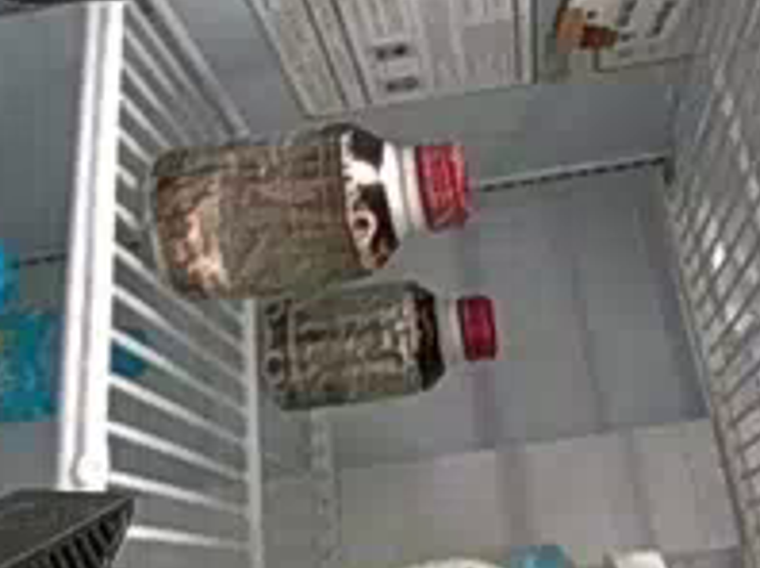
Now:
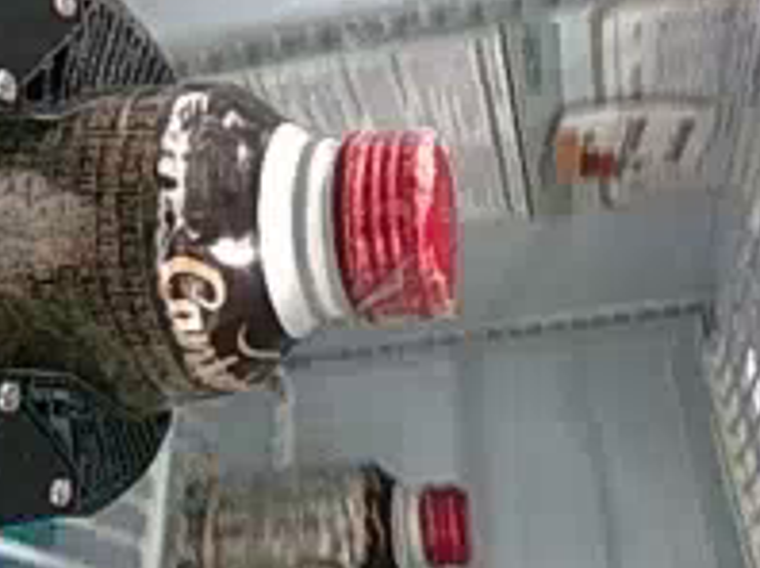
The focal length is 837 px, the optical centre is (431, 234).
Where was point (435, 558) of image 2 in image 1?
[472, 350]
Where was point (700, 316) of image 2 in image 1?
[662, 168]
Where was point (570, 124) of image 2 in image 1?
[576, 4]
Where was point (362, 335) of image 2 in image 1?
hidden
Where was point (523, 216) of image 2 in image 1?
[528, 82]
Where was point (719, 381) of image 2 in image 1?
[677, 223]
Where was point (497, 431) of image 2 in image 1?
[493, 269]
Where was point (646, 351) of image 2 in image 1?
[617, 199]
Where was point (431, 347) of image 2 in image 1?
hidden
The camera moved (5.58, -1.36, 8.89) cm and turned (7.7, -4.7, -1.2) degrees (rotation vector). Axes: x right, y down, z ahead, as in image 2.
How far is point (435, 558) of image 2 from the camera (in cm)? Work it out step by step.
In image 1: (472, 350)
Lens distortion: small
With the camera's turn undone = (472, 350) rotated by (-7.7, 4.7, 1.2) degrees = (540, 471)
Parallax in x = 540 - 435 = 105 px
Pixels from centre = 540 - 431 = 109 px
Depth = (focal length * move right - pixels from centre * move ahead) / parallax = (837 * 5.58 - 109 * 8.89) / 105 = (4670.46 - 969.01) / 105 = 3701.45 / 105 = 35.3 cm
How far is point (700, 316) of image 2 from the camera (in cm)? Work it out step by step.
In image 1: (662, 168)
Lens distortion: small
With the camera's turn undone = (662, 168) rotated by (-7.7, 4.7, 1.2) degrees = (738, 286)
Parallax in x = 738 - 700 = 38 px
Pixels from centre = 738 - 431 = 307 px
Depth = (focal length * move right - pixels from centre * move ahead) / parallax = (837 * 5.58 - 307 * 8.89) / 38 = (4670.46 - 2729.23) / 38 = 1941.23 / 38 = 51.1 cm
